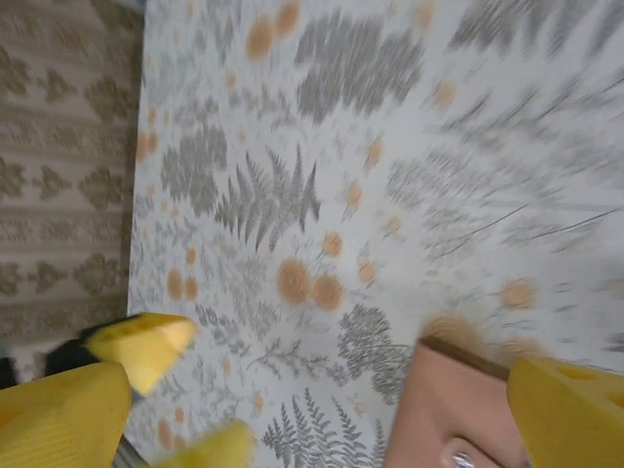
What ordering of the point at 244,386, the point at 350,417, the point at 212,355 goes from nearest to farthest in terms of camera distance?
the point at 350,417
the point at 244,386
the point at 212,355

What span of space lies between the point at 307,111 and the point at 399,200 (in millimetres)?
122

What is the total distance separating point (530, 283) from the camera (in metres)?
0.21

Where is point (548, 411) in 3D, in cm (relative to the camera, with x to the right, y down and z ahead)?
(5.0, 3.8, 8.0)

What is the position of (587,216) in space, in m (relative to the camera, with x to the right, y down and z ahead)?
(0.140, -0.009, 0.193)

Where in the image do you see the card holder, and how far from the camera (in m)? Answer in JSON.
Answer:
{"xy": [453, 409], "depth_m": 0.221}

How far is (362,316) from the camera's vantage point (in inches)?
11.37

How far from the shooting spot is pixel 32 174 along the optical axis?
54.7 cm

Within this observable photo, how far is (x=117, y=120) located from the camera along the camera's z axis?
0.62m

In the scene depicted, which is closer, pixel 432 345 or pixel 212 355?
pixel 432 345

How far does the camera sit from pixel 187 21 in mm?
472

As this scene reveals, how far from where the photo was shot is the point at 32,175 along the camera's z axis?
0.55 metres

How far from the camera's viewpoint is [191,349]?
45.7 cm

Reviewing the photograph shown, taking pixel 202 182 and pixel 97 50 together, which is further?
pixel 97 50

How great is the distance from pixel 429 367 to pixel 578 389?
171mm

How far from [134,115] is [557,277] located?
2.148 feet

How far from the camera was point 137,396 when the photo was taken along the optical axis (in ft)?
0.83

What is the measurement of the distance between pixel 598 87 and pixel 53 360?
339 millimetres
